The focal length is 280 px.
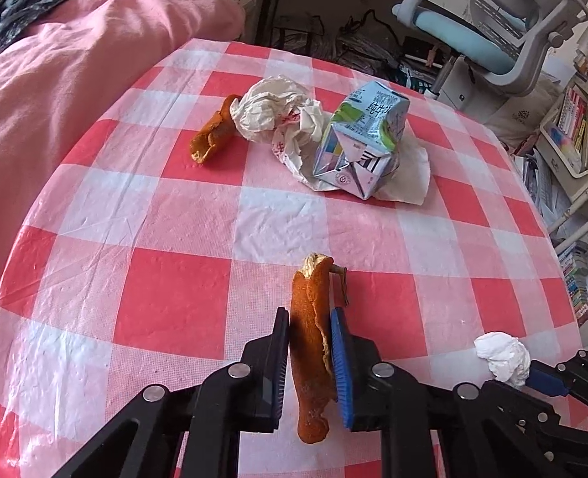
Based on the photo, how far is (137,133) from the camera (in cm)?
18.4

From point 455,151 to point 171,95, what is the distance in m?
0.308

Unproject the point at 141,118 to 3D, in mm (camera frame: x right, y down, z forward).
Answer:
(-127, -100, 194)

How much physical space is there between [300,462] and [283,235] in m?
0.123

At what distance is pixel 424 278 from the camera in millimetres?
171

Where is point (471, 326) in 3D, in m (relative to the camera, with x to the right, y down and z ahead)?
(0.120, 0.059, 0.157)

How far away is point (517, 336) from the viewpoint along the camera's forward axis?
6.23 inches

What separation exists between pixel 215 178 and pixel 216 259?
6.0 centimetres

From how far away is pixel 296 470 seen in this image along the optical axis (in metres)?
0.095

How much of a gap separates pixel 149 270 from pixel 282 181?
0.103 m

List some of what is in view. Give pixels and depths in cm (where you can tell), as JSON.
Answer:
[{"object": "pink-covered bed", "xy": [34, 86]}, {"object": "crumpled white paper wrapper", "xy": [276, 113], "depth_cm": 18.3}, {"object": "grey-and-blue office chair", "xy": [504, 22]}, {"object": "long orange peel", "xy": [310, 351], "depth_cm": 10.5}, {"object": "white napkin", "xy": [408, 173], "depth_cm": 21.4}, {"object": "squashed milk carton", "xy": [361, 145], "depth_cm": 15.7}]

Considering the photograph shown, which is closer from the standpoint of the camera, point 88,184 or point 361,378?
point 361,378

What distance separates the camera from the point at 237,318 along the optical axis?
0.132m

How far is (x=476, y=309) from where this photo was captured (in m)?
0.165

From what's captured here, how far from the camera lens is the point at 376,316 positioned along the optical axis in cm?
14.9

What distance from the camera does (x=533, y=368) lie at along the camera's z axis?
11.7cm

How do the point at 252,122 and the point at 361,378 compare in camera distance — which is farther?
the point at 252,122

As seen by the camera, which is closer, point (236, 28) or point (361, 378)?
point (361, 378)
